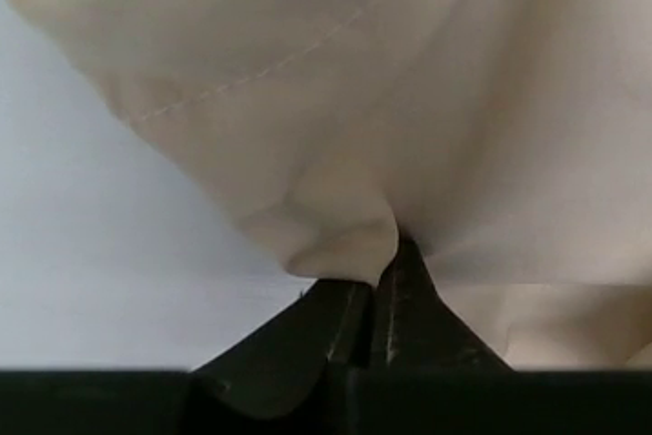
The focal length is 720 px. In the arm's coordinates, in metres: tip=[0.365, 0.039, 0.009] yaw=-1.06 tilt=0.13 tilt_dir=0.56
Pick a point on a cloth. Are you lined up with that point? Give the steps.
Cloth: pixel (625, 13)
Where the gripper would land: (381, 254)
Error right in the image ≈ 0.038 m
Error up in the image ≈ 0.060 m
Image right, in the arm's axes = (cos(yaw), sin(yaw)) = (cos(-1.06), sin(-1.06)) = (0.489, -0.872)
Image up, in the arm's axes = (-sin(yaw), cos(yaw)) = (0.872, 0.489)
Move = error right · image right + error up · image up = 0.038 · (0.489, -0.872) + 0.060 · (0.872, 0.489) = (0.071, -0.004) m
Goal = tip + move = (0.365, 0.039) + (0.071, -0.004) = (0.436, 0.035) m
Length of the move = √(0.071² + (-0.004)²) = 0.071 m
Lined up (within 0.02 m)? 0.071 ≥ 0.02, so no
